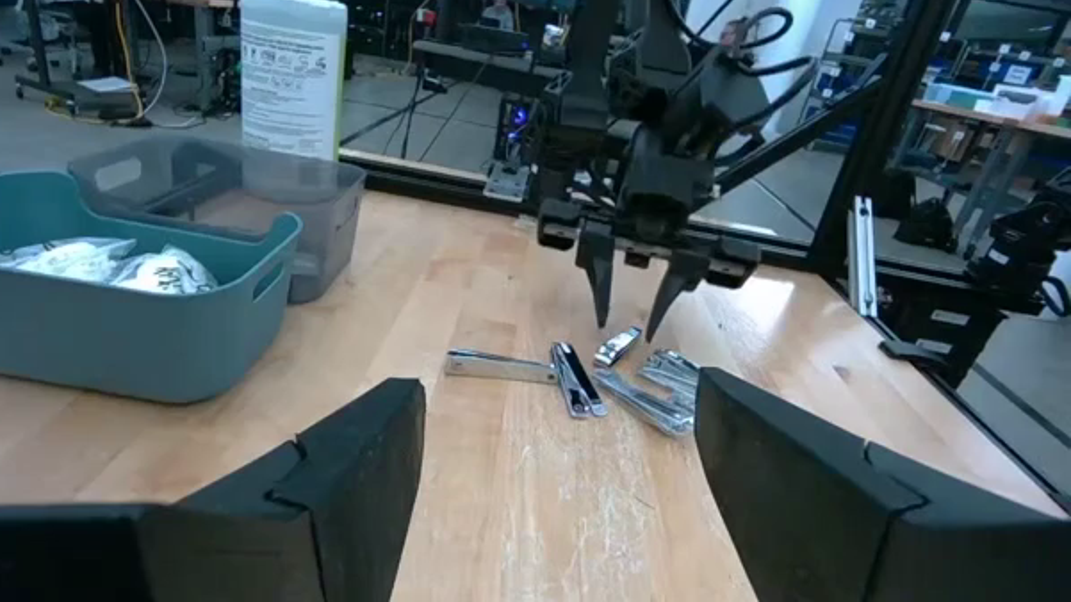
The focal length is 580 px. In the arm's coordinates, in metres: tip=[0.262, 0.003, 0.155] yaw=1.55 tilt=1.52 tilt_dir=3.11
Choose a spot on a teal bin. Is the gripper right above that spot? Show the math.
Teal bin: at (102, 337)
Spot straight below the gripper: below the image
Offset right in the image ≈ -0.203 m
Offset up in the image ≈ 0.168 m
Image right, in the arm's axes = (cos(yaw), sin(yaw)) = (cos(1.55), sin(1.55)) = (0.021, 1.000)
Image up, in the arm's axes = (-sin(yaw), cos(yaw)) = (-1.000, 0.021)
Move = offset right × image right + offset up × image up = -0.203 × (0.021, 1.000) + 0.168 × (-1.000, 0.021) = (-0.172, -0.199) m
New position = tip + move = (0.262, 0.003) + (-0.172, -0.199) = (0.090, -0.196) m
Length of the move = √((-0.172)² + (-0.199)²) = 0.263 m
Lined up (within 0.02 m)? 0.263 ≥ 0.02, so no
